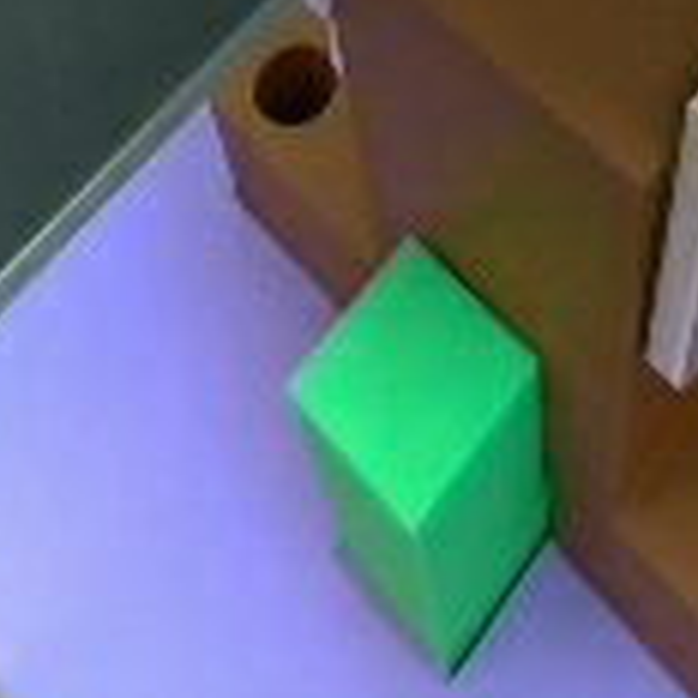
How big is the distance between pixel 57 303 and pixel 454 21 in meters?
0.149

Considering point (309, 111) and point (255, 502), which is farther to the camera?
point (309, 111)

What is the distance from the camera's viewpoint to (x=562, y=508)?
0.181 m

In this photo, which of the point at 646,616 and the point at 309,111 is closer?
the point at 646,616

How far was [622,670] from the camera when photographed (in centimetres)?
18.1

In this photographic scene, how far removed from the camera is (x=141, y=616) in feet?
0.672

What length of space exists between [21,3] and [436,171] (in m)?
0.197

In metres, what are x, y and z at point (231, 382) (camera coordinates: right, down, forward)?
(-0.027, 0.006, 0.225)

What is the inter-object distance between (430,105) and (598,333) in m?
0.035

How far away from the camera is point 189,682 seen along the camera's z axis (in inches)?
7.76

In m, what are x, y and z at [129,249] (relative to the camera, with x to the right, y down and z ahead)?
(-0.054, -0.019, 0.245)

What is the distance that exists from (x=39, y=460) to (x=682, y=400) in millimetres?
144

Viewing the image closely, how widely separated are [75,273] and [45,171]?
8.5 cm

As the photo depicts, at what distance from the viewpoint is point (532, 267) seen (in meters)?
0.139

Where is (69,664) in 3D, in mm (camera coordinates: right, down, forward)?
(-57, 49, 203)

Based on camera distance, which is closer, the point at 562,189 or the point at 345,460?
the point at 562,189

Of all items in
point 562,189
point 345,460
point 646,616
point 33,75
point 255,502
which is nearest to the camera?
point 562,189

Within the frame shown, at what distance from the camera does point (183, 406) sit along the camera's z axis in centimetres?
22.4

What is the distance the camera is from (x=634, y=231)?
112 mm

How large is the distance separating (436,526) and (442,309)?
2.8 cm

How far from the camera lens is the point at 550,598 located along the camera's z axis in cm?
19.0

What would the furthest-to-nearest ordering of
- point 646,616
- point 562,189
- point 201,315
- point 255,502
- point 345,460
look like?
1. point 201,315
2. point 255,502
3. point 646,616
4. point 345,460
5. point 562,189

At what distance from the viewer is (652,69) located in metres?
0.114
